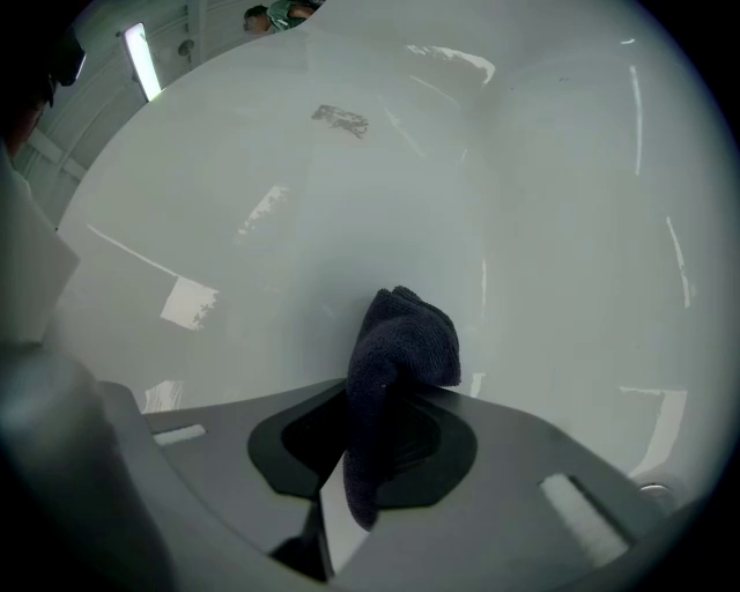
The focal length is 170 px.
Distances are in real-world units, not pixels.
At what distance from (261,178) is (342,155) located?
78 millimetres

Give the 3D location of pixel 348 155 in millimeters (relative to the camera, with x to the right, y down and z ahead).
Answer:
(-18, -131, 142)

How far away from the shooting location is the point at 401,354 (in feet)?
0.265

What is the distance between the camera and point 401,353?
81 mm

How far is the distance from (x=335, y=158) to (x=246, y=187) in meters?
0.085

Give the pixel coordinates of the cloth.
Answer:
(405, 341)

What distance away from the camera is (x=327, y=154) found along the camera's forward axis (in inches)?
5.38

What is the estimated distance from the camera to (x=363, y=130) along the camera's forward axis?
0.149 m

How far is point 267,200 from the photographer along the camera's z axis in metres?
0.128

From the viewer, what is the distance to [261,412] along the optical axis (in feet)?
0.183

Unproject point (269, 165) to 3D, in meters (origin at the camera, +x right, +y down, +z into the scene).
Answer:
(-0.089, -0.116, 0.127)

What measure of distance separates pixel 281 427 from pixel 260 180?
0.179m

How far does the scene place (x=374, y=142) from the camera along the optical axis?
5.96 inches

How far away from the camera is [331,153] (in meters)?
0.137

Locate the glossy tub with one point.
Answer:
(346,208)
